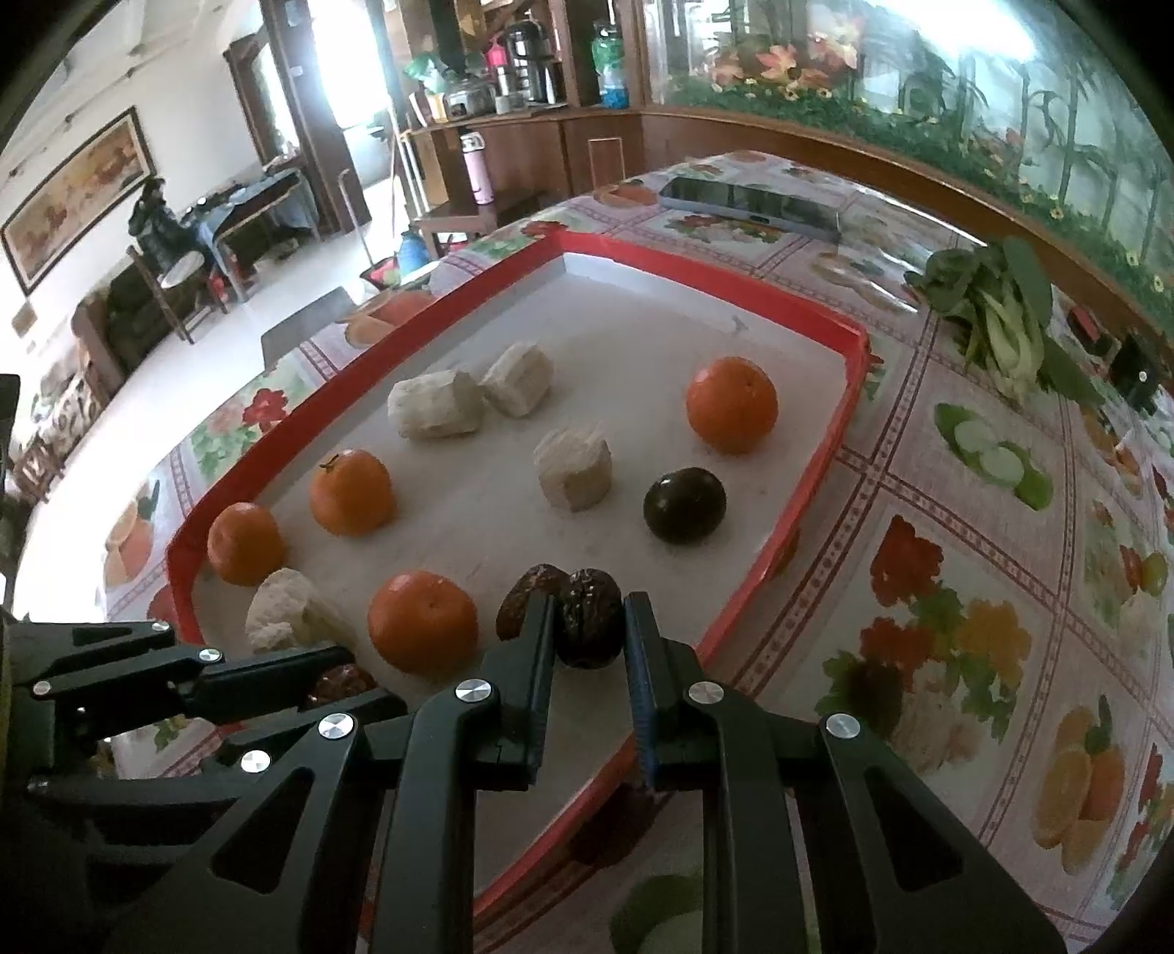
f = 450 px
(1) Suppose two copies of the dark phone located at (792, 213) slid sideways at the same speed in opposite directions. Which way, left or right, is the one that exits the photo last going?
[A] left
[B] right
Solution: [A]
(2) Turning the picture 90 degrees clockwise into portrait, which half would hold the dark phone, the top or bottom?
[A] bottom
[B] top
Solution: [A]
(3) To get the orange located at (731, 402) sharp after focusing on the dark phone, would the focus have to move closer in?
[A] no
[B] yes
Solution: [B]
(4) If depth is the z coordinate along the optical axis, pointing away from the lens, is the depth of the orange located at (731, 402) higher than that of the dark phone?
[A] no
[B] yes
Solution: [A]
